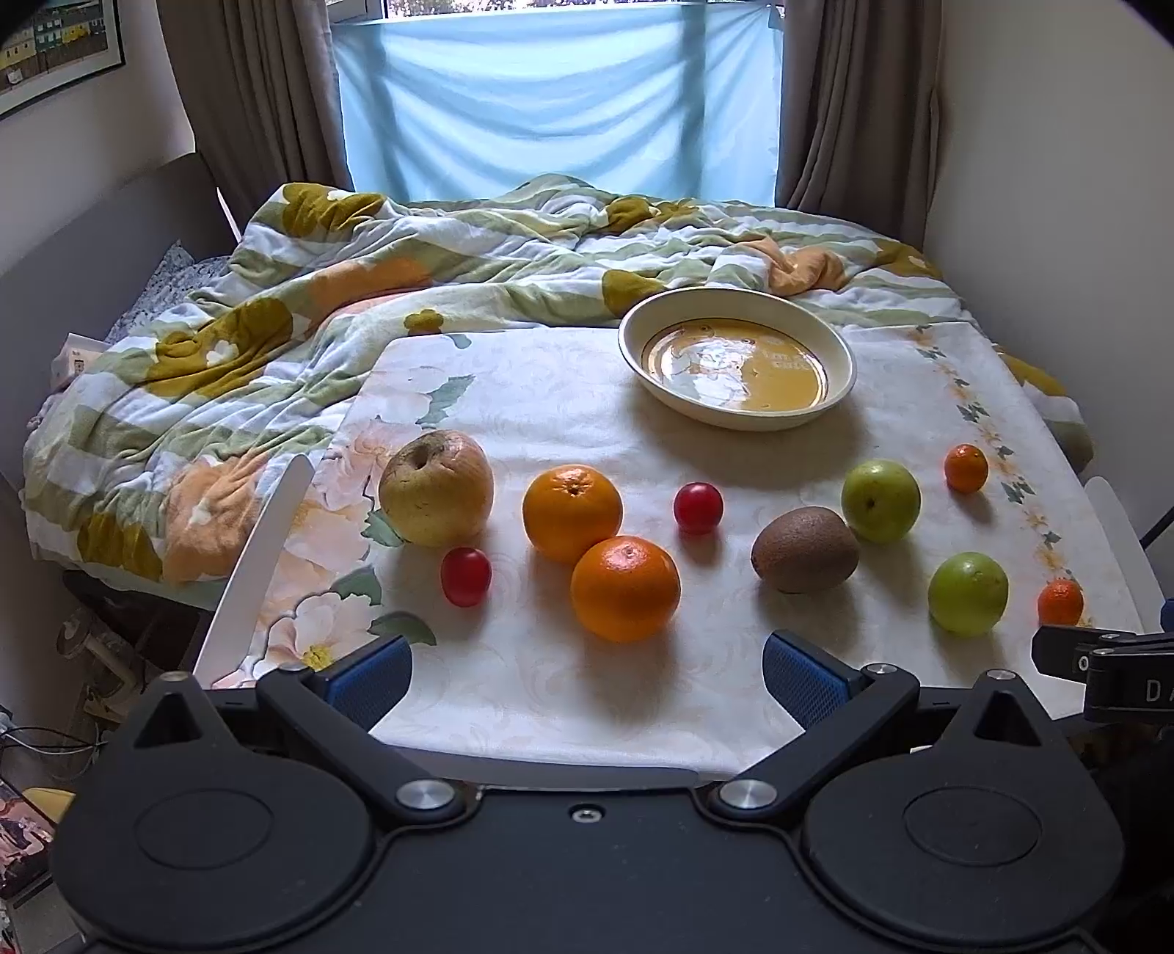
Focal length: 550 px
(1) which is deeper the kiwi or the rumpled flowered quilt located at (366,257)
[A] the rumpled flowered quilt [B] the kiwi
Solution: A
(2) which is deeper the yellowish apple or the flower-patterned tabletop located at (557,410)
[A] the yellowish apple [B] the flower-patterned tabletop
Solution: B
(3) Depth to the cream plate, please.
[A] 1754 mm [B] 203 mm [C] 854 mm [D] 416 mm
Solution: D
(4) What's the yellowish apple's width?
[A] 120 mm [B] 69 mm [C] 209 mm [D] 366 mm
Solution: B
